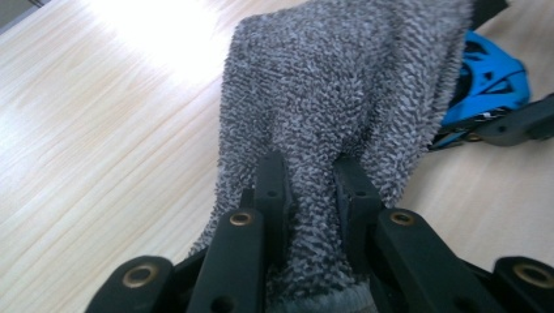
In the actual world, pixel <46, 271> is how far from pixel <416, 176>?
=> Approx. 216 millimeters.
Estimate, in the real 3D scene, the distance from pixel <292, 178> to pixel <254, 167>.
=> Approx. 28 millimeters.
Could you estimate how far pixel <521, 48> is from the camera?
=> Approx. 173 millimeters.
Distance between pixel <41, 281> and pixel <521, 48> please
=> Approx. 318 millimeters.
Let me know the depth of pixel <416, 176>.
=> Approx. 151 millimeters.
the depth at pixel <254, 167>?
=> Approx. 119 millimeters.
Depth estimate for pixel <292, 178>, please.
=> Approx. 95 millimeters.
